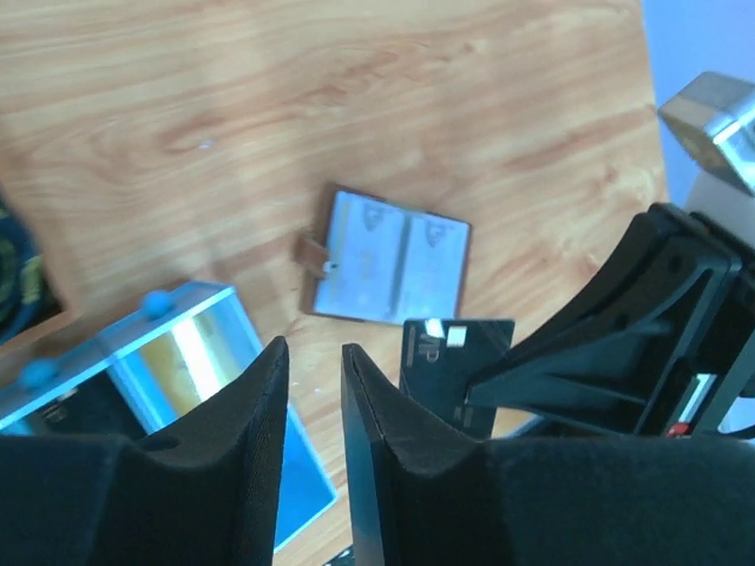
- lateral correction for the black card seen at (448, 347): Right
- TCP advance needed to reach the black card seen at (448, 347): 2.3 inches
